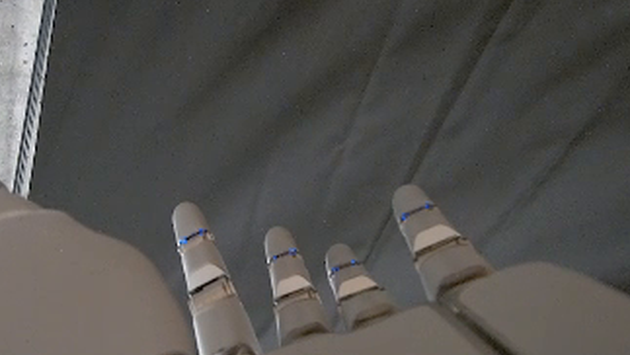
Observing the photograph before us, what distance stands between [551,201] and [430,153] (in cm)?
11.5

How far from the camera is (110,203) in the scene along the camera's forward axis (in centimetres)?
77.1

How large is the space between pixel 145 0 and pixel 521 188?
0.57m

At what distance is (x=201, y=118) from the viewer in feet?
2.10

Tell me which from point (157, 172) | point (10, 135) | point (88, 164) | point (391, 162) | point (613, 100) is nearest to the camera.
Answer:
point (613, 100)

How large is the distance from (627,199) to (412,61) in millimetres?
218

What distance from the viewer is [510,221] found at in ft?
1.56

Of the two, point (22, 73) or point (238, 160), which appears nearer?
point (238, 160)

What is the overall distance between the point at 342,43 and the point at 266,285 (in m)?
0.31

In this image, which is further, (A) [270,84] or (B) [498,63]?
(A) [270,84]

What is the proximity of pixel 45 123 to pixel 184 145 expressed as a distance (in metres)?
0.42

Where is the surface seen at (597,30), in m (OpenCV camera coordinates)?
(0.225, -0.107, 0.432)

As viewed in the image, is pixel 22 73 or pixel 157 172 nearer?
pixel 157 172

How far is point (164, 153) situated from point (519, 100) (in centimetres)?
48.5

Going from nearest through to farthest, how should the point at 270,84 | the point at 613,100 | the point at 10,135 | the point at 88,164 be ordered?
the point at 613,100 < the point at 270,84 < the point at 88,164 < the point at 10,135

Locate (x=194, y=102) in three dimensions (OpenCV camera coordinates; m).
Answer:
(-0.184, -0.103, 0.644)

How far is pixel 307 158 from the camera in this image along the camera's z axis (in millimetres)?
568

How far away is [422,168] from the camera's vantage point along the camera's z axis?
1.661 feet

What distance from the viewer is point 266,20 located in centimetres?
57.2

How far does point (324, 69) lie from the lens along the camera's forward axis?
0.54 m

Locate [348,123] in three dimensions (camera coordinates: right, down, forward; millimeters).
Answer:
(33, -55, 537)

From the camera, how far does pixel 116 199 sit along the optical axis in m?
0.76

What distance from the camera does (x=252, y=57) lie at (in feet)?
1.93
